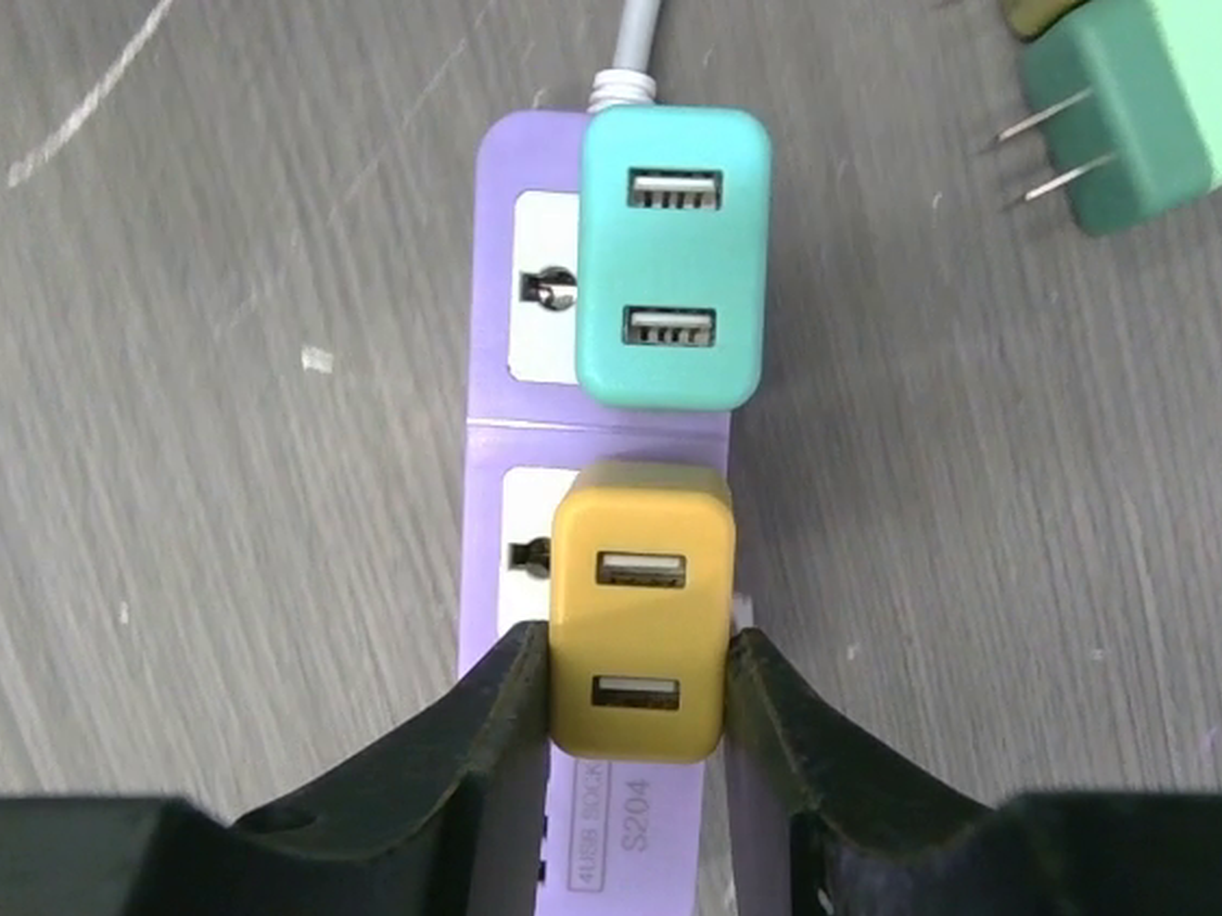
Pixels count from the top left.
A grasp on the teal USB plug at <673, 157> requires a jaw opening of about 2.5 cm.
The distance between the lens and the purple power strip at <615, 895> is 17.5 cm.
The photo places the teal USB plug at <673, 157> at a depth of 12.3 cm.
Measured end to end, the teal USB plug at <673, 157> is approximately 3.9 cm.
